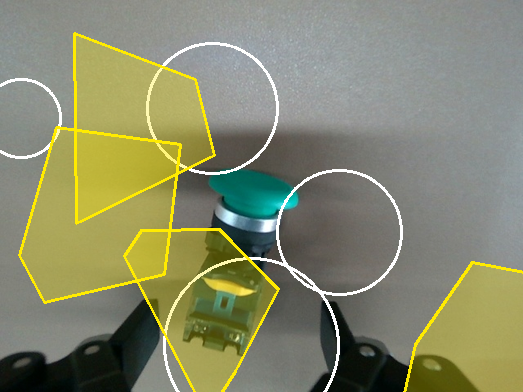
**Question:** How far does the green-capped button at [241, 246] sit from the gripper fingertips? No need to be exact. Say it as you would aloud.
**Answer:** five centimetres

